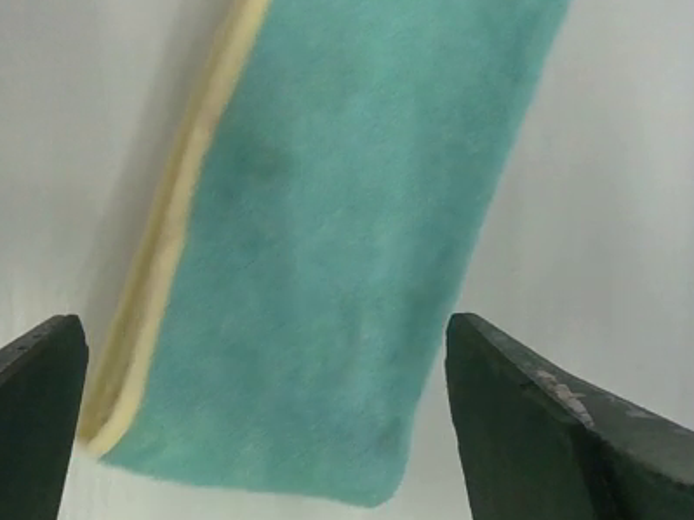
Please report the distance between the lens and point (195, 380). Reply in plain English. The range from the camera to point (195, 380) is 23.5 centimeters.
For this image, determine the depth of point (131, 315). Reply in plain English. Point (131, 315) sits 22.6 centimeters from the camera.
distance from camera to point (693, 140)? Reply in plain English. In camera coordinates, point (693, 140) has a depth of 42.7 centimeters.
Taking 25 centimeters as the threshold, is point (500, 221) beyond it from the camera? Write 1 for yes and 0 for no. 1
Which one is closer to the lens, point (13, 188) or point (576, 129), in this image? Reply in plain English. Of point (13, 188) and point (576, 129), the shallower in depth is point (13, 188).
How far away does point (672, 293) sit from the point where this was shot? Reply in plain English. Point (672, 293) appears at a camera distance of 43.9 centimeters.
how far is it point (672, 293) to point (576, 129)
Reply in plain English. distance from point (672, 293) to point (576, 129) is roughly 13.3 centimeters
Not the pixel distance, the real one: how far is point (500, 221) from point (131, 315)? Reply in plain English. The real-world distance between point (500, 221) and point (131, 315) is approximately 17.6 centimeters.
